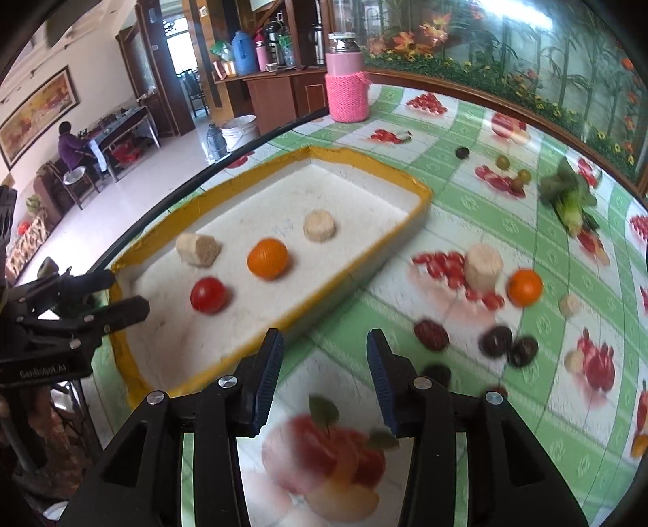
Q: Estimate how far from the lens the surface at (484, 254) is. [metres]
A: 0.176
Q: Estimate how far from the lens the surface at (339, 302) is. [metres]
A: 0.196
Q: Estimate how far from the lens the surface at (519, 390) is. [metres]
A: 0.131
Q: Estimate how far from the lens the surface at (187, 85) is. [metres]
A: 2.853
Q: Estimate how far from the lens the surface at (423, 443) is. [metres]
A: 0.049
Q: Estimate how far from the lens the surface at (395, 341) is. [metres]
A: 0.173
